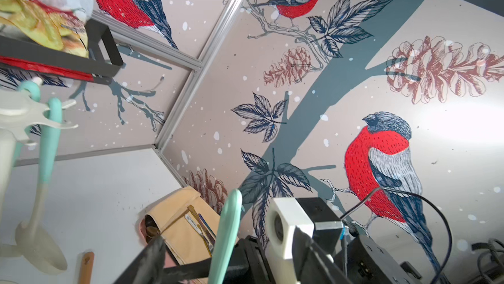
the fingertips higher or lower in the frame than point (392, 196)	lower
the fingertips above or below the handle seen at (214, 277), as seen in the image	above
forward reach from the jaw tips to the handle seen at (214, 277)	2 cm
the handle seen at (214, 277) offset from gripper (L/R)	left 1 cm
